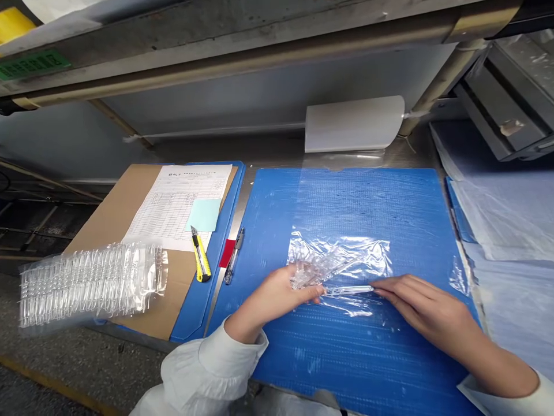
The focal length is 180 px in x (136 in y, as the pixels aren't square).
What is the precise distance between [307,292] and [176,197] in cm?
39.1

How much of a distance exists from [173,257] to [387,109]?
1.791ft

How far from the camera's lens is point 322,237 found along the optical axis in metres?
0.35

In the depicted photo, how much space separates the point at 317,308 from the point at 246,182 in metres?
0.35

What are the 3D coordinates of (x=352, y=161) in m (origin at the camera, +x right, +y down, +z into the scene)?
(0.162, -0.134, 0.424)

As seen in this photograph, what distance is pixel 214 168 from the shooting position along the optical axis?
462 millimetres

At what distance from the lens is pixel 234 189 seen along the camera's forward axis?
0.42 m

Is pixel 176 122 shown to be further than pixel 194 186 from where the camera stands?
Yes

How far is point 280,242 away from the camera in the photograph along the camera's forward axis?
0.35 metres

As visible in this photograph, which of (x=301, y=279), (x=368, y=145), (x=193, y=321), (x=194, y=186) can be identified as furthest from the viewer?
(x=194, y=186)

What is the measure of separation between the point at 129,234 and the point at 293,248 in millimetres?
375

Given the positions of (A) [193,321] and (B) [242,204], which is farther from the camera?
(B) [242,204]

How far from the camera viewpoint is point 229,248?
35.3cm

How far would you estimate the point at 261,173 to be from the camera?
446 mm

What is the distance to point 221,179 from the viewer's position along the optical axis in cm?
43.8

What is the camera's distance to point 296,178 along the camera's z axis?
423mm

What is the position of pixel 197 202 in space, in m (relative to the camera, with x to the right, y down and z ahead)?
(-0.190, -0.018, 0.412)

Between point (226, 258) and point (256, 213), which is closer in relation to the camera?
point (226, 258)

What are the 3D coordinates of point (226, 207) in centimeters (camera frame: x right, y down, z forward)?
(-11.4, -0.1, 40.0)

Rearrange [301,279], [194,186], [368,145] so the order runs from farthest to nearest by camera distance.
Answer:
[194,186] > [368,145] > [301,279]

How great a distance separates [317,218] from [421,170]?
0.25m

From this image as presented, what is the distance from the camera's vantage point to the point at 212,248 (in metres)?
0.35

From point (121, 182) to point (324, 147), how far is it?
0.58 metres
